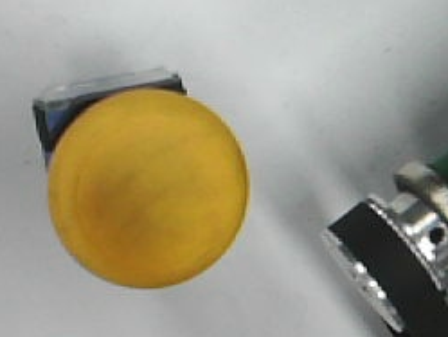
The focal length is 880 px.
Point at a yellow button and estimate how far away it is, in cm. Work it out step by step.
Position in the image: (146, 168)
Edge pixels: (49, 189), (247, 189)
Apparent span = 247 - 49 = 198 px
Physical span: about 3.7 cm
Depth = focal length * physical span / apparent span = 880 * 3.7 / 198 = 16.4 cm
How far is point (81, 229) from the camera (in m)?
0.17
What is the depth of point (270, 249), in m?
0.25
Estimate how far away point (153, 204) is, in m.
0.17
